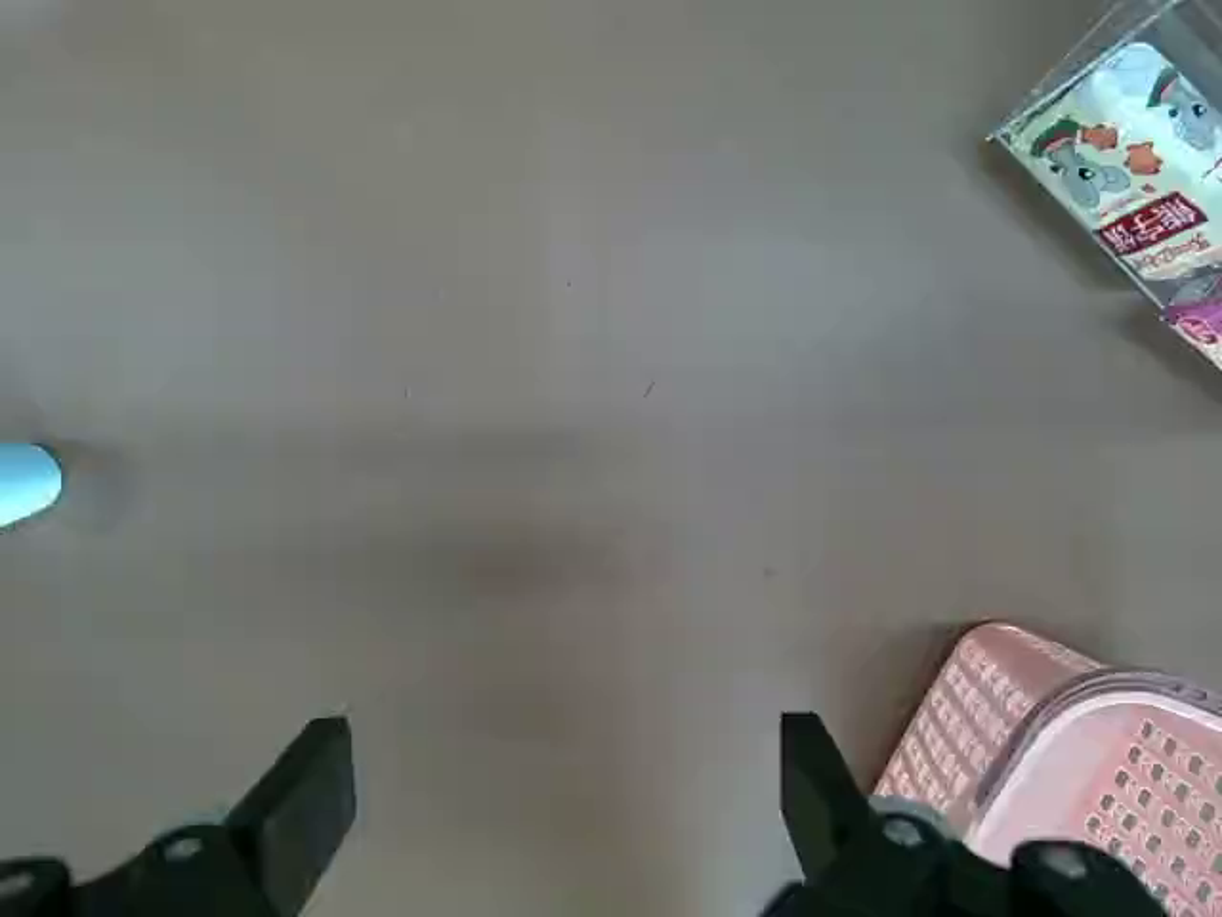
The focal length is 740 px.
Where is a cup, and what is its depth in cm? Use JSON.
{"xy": [25, 484], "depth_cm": 57.4}
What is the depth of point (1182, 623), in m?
0.59
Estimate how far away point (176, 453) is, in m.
0.60
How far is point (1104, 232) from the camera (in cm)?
51.5
